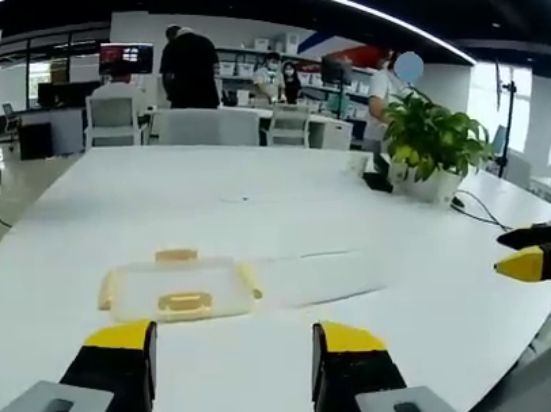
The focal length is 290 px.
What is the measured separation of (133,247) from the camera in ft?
1.36

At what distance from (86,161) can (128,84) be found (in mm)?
1707

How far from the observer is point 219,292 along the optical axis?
348 millimetres

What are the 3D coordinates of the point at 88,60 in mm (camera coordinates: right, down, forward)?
(-3762, -3021, 4434)

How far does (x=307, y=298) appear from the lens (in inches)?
14.43

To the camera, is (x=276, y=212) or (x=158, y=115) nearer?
(x=276, y=212)

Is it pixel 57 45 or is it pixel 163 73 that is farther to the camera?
pixel 57 45

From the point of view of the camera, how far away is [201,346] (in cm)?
26.8

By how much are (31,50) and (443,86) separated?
31.026ft

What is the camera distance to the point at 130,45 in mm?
2670

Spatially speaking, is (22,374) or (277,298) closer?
(22,374)

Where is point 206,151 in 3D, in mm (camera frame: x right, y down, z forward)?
(-263, -212, 1074)

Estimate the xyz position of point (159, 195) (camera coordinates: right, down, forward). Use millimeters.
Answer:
(-263, -22, 617)

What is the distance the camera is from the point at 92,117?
203.2 cm

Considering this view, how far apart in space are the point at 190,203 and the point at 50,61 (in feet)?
20.57

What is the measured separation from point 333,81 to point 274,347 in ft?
15.90

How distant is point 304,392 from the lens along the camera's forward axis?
232 millimetres

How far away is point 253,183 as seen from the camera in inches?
30.20

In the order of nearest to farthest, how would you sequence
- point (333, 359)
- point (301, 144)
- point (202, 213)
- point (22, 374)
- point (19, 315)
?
point (333, 359)
point (22, 374)
point (19, 315)
point (202, 213)
point (301, 144)

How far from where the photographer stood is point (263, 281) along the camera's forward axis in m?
0.39

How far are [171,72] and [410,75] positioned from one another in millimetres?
1992

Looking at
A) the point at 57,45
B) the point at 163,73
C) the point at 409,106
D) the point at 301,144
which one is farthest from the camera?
the point at 57,45

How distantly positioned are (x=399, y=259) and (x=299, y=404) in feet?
1.12
